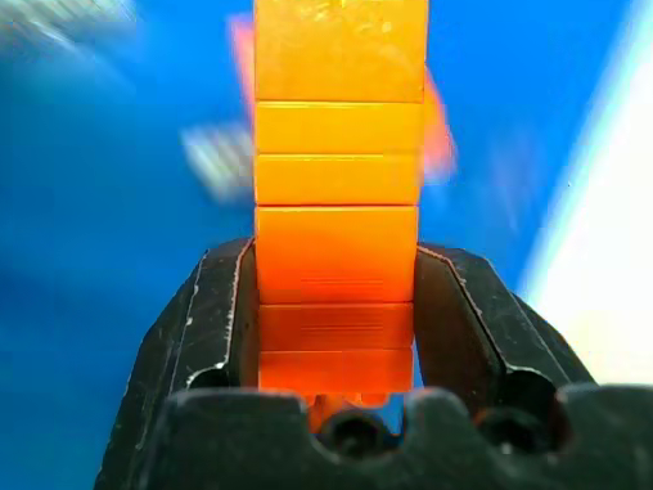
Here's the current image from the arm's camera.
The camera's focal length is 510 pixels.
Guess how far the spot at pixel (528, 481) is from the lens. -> ~5.2 cm
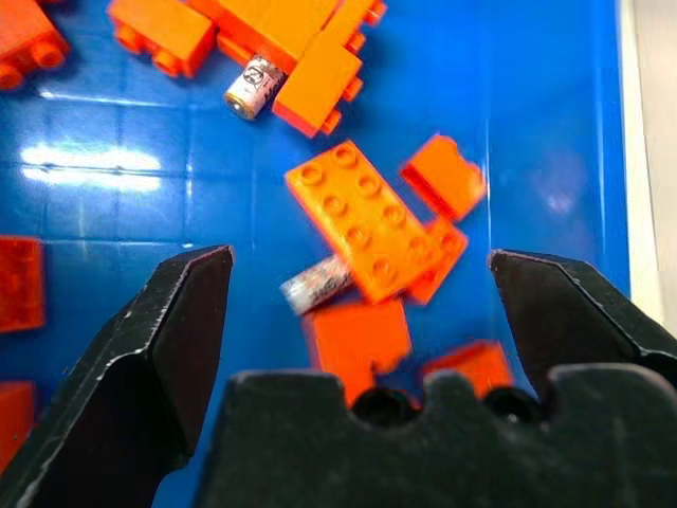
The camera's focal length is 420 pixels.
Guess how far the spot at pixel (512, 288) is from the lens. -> ~9.5 cm
